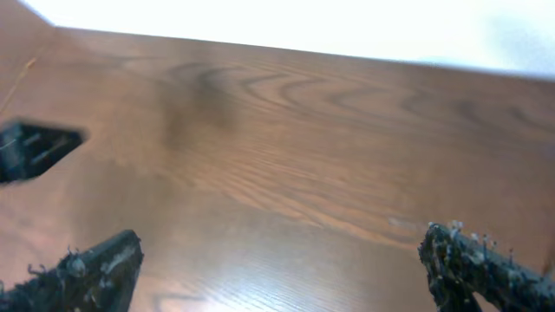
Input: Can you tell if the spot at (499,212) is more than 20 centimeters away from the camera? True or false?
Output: True.
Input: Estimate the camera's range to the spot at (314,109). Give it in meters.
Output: 0.565 meters.
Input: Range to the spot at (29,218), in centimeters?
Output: 66.8 centimeters.
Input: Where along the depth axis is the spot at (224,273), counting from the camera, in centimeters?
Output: 50.9 centimeters.
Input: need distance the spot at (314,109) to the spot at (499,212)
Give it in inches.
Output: 13.8 inches.
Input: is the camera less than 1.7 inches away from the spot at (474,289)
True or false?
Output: False.
